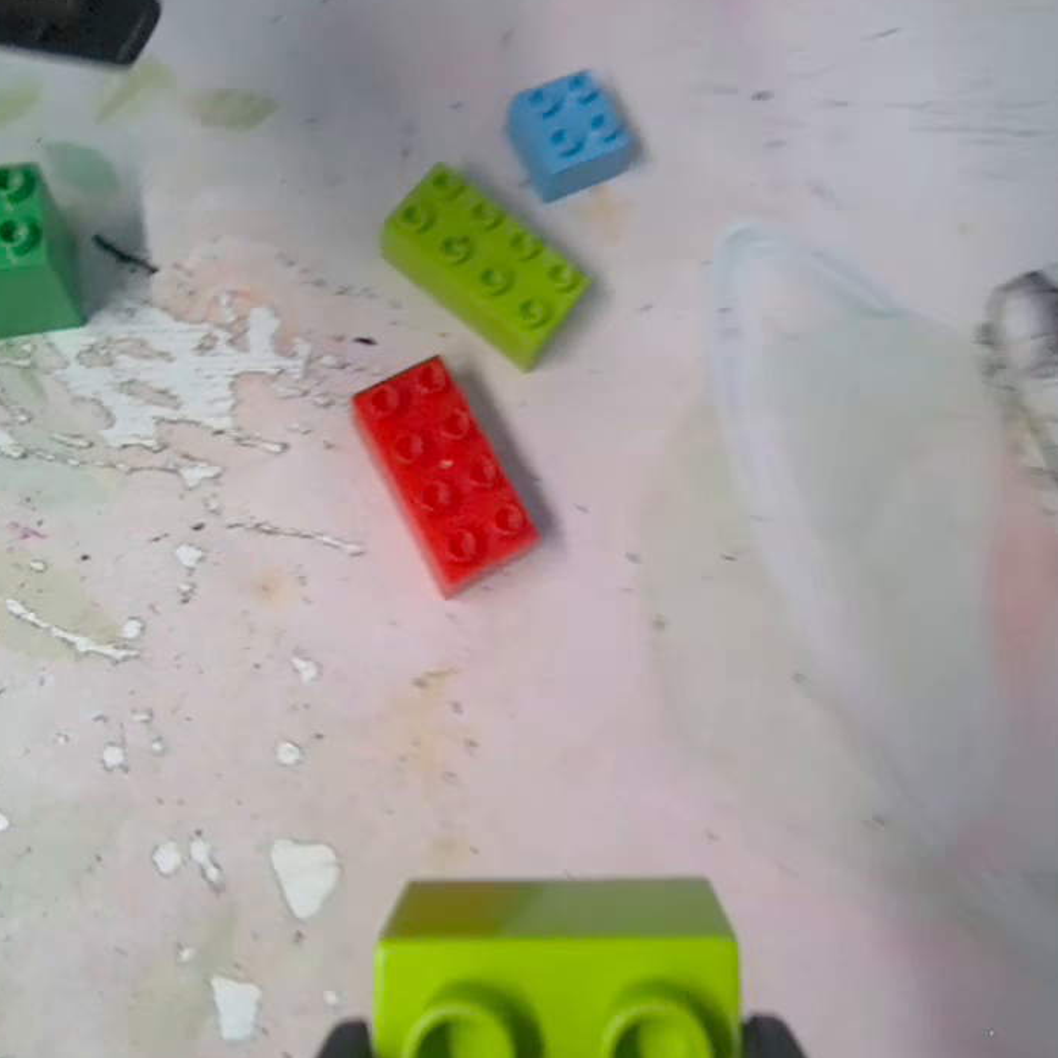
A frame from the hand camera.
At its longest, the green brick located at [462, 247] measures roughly 0.063 m.
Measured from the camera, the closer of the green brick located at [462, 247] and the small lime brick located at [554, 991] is the small lime brick.
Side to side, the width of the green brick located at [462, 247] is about 0.036 m.
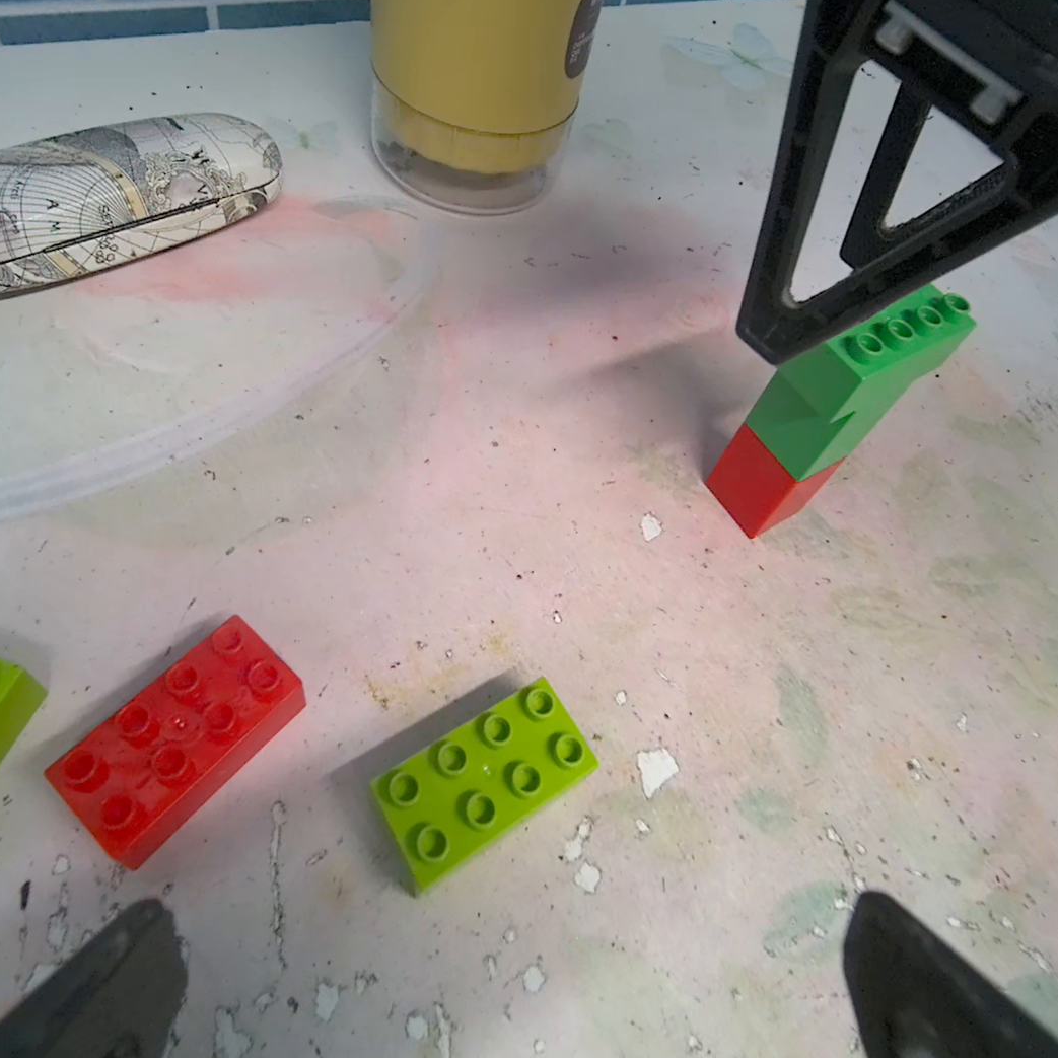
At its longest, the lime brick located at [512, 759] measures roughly 0.061 m.
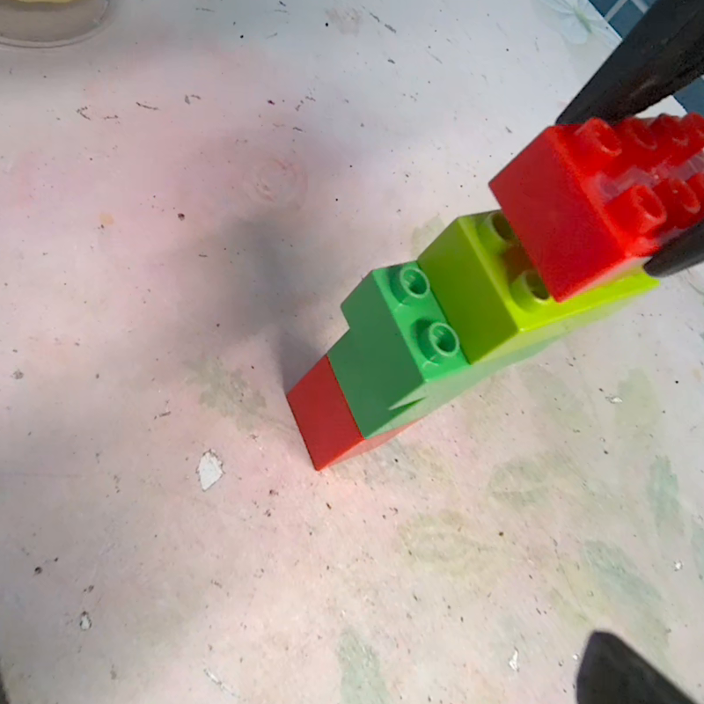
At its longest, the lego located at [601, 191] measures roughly 0.046 m.
